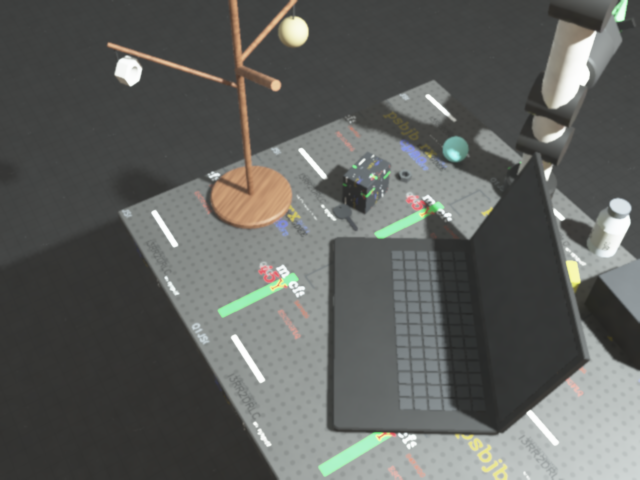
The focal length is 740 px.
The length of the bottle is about 10 centimetres.
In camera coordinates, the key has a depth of 118 centimetres.
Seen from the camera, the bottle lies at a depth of 109 centimetres.
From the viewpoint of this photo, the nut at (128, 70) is 98 centimetres away.
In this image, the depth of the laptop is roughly 104 centimetres.
